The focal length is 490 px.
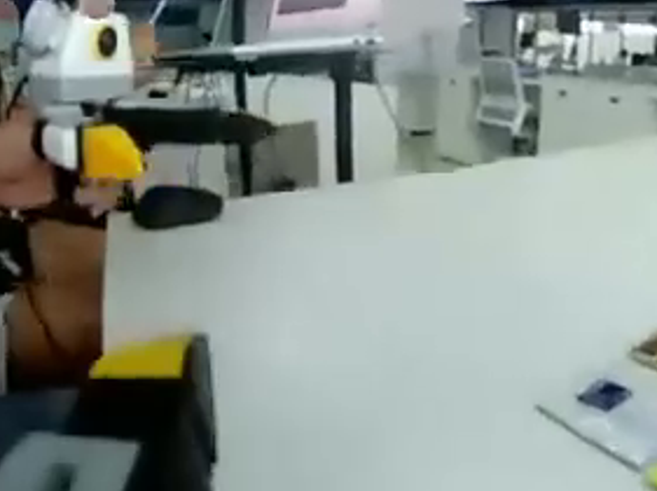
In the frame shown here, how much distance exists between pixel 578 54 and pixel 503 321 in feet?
17.14

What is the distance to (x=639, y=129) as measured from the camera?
2324 millimetres

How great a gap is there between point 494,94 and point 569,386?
3665mm

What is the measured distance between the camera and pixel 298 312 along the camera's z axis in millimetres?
327

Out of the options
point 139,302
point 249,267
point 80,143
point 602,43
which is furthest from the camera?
point 602,43

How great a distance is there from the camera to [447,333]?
29.0 cm

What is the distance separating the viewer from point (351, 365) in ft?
0.88

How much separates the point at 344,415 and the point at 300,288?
0.14m

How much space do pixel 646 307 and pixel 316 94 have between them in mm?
1988

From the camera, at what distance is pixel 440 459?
0.19m

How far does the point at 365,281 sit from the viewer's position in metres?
0.37

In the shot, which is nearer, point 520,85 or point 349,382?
point 349,382

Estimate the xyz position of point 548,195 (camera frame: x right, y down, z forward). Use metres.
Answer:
(0.261, -0.056, 0.542)

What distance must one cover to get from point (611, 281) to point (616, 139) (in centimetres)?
269.1

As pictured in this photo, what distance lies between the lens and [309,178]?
2.20m

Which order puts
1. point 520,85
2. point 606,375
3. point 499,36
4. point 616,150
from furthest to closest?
point 499,36, point 520,85, point 616,150, point 606,375

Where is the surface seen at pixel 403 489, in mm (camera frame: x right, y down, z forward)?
(22, 99, 180)

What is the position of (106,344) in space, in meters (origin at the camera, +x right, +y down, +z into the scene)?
(-0.144, 0.068, 0.286)

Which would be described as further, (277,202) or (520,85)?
(520,85)

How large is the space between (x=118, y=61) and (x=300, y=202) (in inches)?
11.23

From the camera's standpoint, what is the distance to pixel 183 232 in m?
0.47

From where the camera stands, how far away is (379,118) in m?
2.25

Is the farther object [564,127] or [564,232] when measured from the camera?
[564,127]
